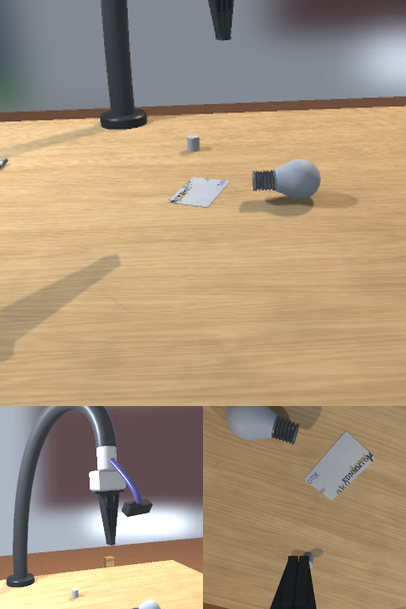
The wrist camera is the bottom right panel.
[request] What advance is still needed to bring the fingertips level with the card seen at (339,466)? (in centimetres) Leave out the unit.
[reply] 18.4
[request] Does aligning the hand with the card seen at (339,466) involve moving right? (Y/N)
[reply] Y
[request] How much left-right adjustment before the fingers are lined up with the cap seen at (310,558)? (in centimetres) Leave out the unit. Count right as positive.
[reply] 0.3
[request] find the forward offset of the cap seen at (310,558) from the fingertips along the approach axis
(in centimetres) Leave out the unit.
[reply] 16.8
